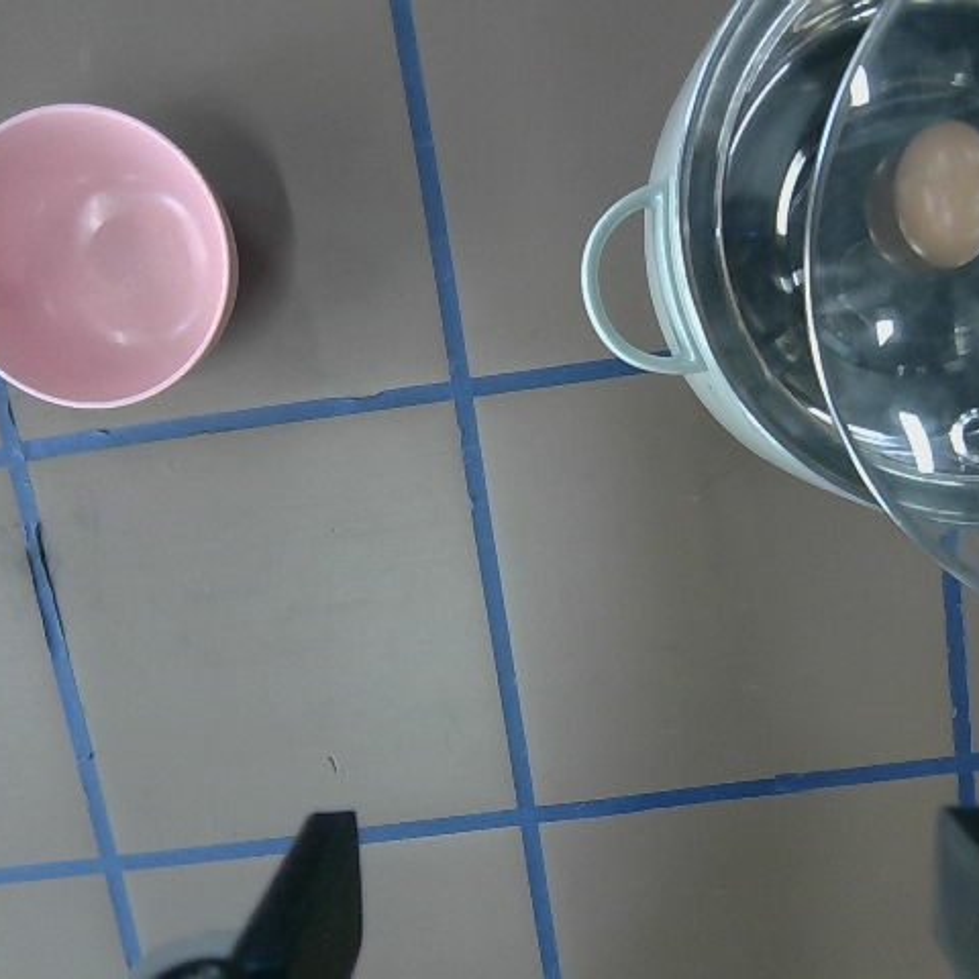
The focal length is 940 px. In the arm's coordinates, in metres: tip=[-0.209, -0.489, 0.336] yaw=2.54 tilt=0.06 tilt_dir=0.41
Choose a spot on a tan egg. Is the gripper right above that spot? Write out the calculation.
Tan egg: at (945, 174)
Spot straight below the gripper: (612, 504)
Error right in the image ≈ 0.137 m
Error up in the image ≈ 0.150 m
Image right, in the arm's axes = (cos(yaw), sin(yaw)) = (cos(2.54), sin(2.54)) = (-0.824, 0.566)
Image up, in the arm's axes = (-sin(yaw), cos(yaw)) = (-0.566, -0.824)
Move = error right × image right + error up × image up = 0.137 × (-0.824, 0.566) + 0.150 × (-0.566, -0.824) = (-0.198, -0.046) m
Goal = tip + move = (-0.209, -0.489) + (-0.198, -0.046) = (-0.407, -0.535) m
Distance to move = √((-0.198)² + (-0.046)²) = 0.203 m
Lined up (within 0.02 m)? 0.203 ≥ 0.02, so no
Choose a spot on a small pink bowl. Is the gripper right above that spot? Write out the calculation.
Small pink bowl: at (84, 239)
Spot straight below the gripper: (612, 504)
Error right in the image ≈ -0.259 m
Error up in the image ≈ 0.137 m
Image right, in the arm's axes = (cos(yaw), sin(yaw)) = (cos(2.54), sin(2.54)) = (-0.824, 0.566)
Image up, in the arm's axes = (-sin(yaw), cos(yaw)) = (-0.566, -0.824)
Move = error right × image right + error up × image up = -0.259 × (-0.824, 0.566) + 0.137 × (-0.566, -0.824) = (0.136, -0.259) m
Goal = tip + move = (-0.209, -0.489) + (0.136, -0.259) = (-0.073, -0.748) m
Distance to move = √(0.136² + (-0.259)²) = 0.293 m
Lined up (within 0.02 m)? 0.293 ≥ 0.02, so no
